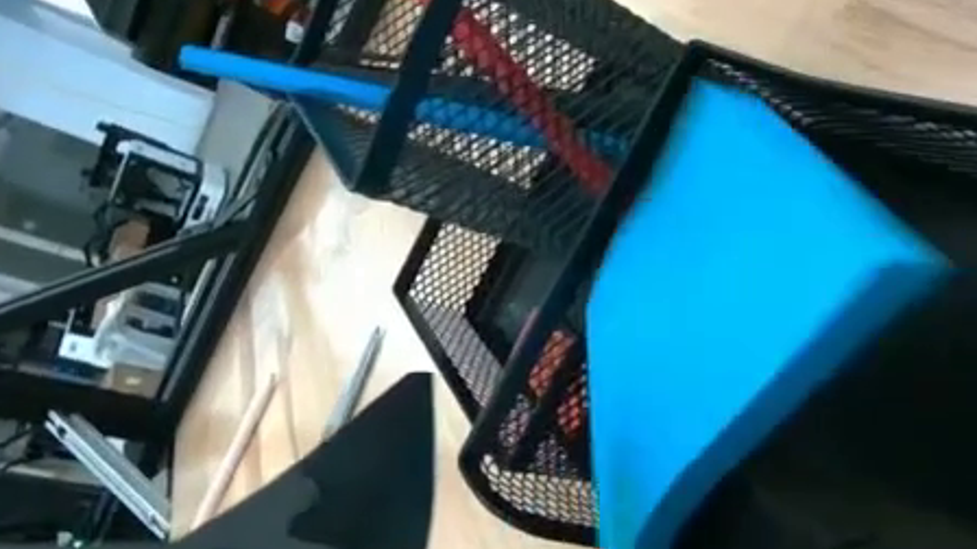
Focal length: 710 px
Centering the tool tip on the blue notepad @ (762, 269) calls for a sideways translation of 23 mm right.
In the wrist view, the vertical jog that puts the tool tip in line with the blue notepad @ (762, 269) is 29 mm up.
